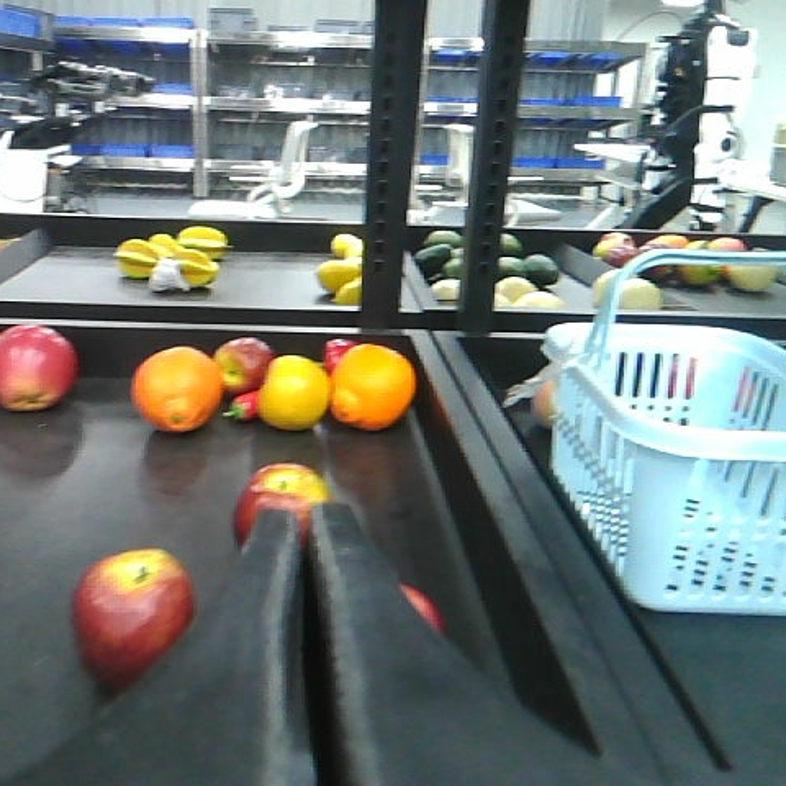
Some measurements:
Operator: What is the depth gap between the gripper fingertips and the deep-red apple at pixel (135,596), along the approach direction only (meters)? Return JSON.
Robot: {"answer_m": 0.290}
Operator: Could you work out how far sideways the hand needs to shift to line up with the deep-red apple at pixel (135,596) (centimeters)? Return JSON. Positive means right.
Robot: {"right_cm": -9.3}
